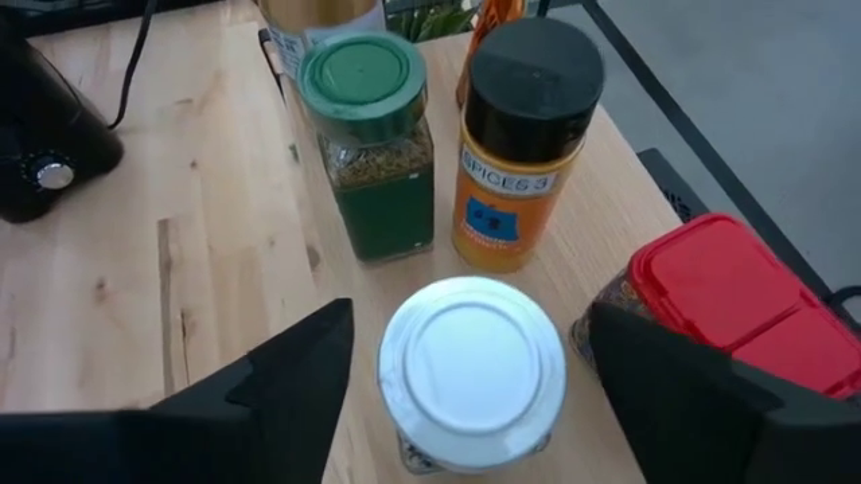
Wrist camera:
| the green jar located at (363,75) lateral position vs fingertips (centimetres; positive means right) | -3.4 |
| tool tip to the green jar along axis (centimetres) | 5.9 |
| hand-frame displacement to the white lid (centimetres; positive means right and down and forward) | -0.2, 0.8, -1.3 |
